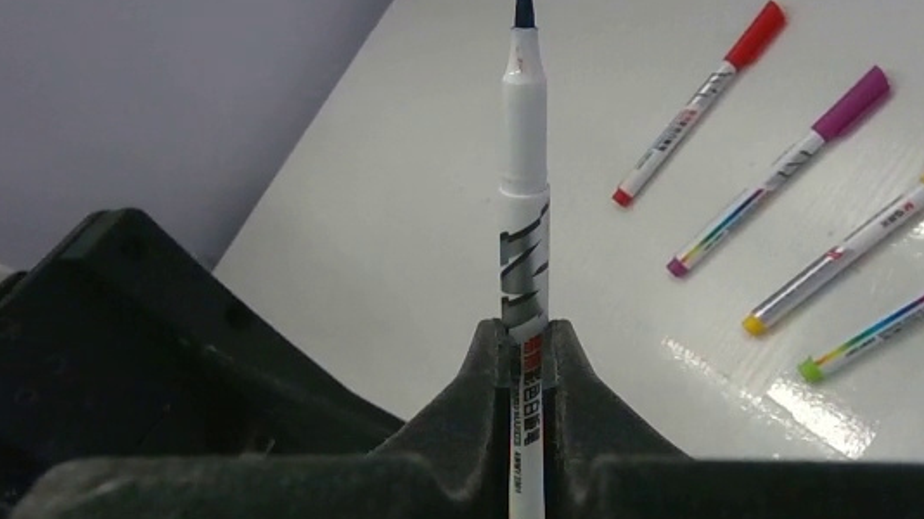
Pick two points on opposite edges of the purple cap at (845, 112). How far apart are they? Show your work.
Physical span: about 4.0 cm
Endpoints: (821, 136), (885, 75)
Span in the image = sqrt((885 - 821)^2 + (136 - 75)^2) = 88 px
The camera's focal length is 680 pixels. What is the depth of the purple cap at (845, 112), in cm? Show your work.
Distance from the camera = focal length * physical span / span in the image = 680 * 4.0 / 88 = 30.9 cm
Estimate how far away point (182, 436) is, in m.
0.195
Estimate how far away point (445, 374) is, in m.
0.437
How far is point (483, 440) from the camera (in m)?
0.083
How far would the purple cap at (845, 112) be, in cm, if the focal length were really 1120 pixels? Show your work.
Distance from the camera = focal length * physical span / span in the image = 1120 * 4.0 / 88 = 50.9 cm
